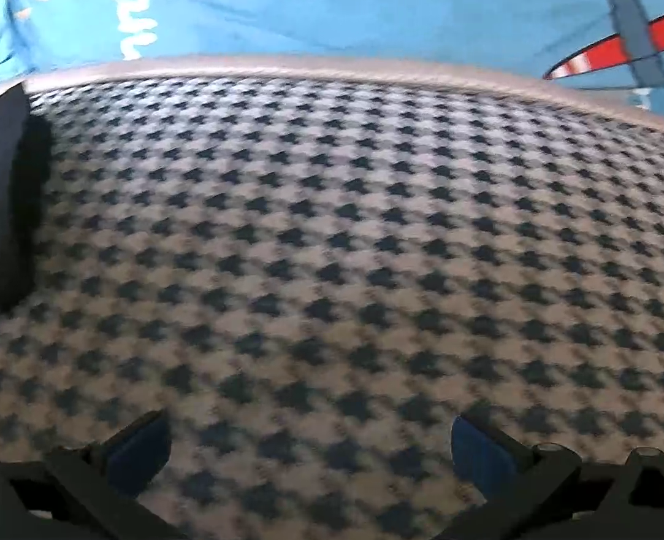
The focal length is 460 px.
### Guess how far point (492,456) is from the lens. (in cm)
9.8 cm

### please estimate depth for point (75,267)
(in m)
0.222 m

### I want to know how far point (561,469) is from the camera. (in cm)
7.3 cm

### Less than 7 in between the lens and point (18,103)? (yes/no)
No

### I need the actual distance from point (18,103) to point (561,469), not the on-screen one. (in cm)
37.6 cm

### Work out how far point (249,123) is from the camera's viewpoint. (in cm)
30.1 cm

